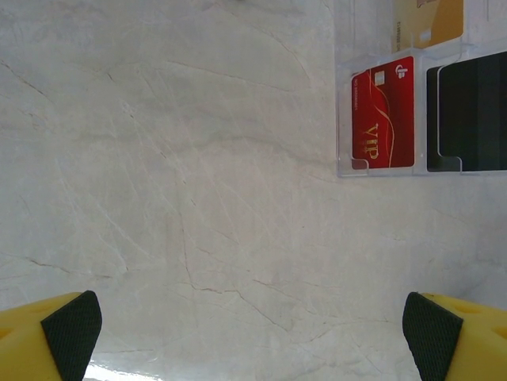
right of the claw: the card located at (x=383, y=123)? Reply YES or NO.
YES

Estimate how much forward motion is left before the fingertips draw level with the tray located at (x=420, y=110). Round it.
About 18cm

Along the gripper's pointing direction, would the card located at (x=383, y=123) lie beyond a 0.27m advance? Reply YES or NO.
NO

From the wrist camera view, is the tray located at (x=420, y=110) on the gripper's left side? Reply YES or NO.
NO

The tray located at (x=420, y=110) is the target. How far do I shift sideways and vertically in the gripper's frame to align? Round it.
14cm to the right, then 2cm up

